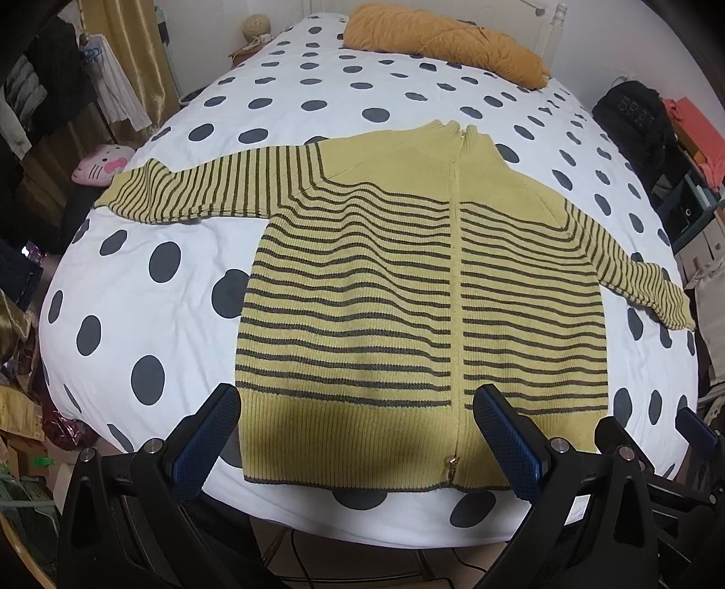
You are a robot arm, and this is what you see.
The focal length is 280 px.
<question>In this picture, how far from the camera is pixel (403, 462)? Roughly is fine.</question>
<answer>About 10 inches.</answer>
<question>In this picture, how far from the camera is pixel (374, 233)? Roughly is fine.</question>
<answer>About 15 inches.</answer>
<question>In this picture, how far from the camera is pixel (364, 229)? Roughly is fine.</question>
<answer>About 15 inches.</answer>
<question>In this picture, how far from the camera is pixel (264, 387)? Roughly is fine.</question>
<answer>About 11 inches.</answer>
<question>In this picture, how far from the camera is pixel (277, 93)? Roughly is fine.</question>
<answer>About 25 inches.</answer>
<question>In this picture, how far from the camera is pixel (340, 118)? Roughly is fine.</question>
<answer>About 22 inches.</answer>
